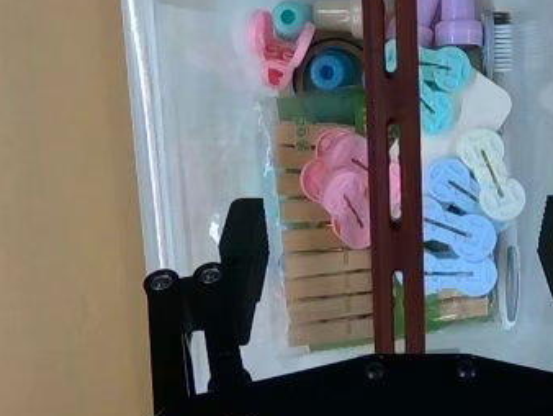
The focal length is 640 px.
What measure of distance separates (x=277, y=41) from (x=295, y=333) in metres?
0.17

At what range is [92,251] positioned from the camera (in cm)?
47.8

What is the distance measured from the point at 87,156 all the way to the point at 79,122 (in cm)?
2.4

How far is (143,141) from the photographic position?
25.7 cm

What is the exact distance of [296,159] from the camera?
1.175 ft

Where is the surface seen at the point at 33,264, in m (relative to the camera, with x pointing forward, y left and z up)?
(0.486, 0.171, -0.039)

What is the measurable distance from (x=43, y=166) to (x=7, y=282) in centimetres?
9.0

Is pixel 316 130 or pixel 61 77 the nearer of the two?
pixel 316 130

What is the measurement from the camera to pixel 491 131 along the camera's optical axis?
34.9 centimetres

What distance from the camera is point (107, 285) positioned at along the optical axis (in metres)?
0.48

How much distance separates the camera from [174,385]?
0.456 feet

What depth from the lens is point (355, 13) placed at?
0.34 metres

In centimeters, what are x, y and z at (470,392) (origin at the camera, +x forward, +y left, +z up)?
(11.7, -3.6, -3.4)

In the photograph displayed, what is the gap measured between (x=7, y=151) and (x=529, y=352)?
1.237 feet

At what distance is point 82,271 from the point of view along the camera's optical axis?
18.98 inches

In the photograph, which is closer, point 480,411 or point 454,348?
point 480,411

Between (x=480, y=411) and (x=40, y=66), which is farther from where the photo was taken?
(x=40, y=66)
